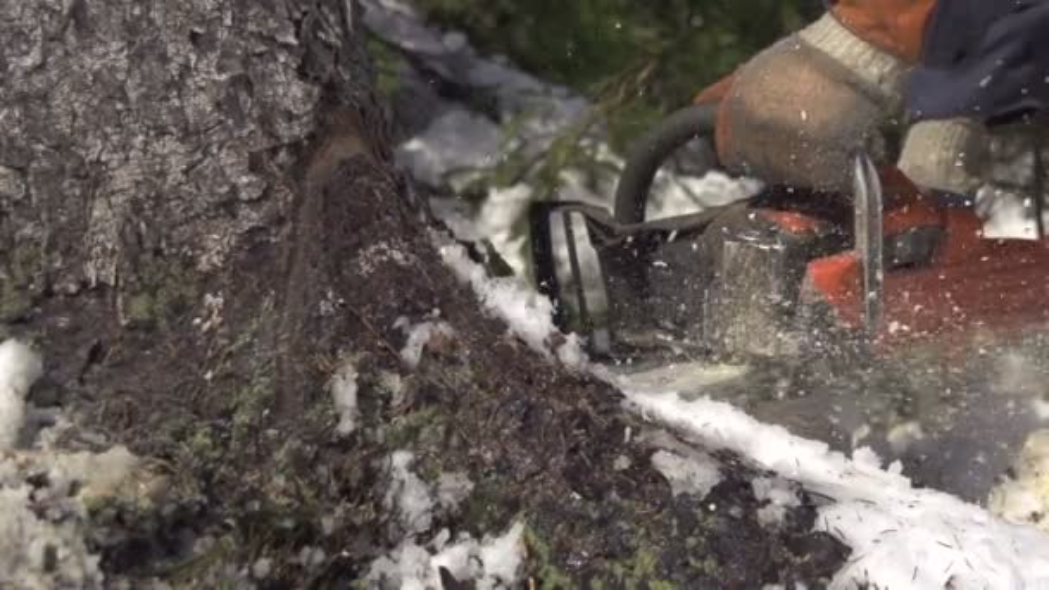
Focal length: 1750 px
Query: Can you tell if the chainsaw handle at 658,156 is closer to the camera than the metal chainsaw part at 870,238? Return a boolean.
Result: false
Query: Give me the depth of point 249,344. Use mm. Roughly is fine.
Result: 748 mm
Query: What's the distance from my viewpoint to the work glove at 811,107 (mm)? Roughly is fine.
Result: 1105 mm
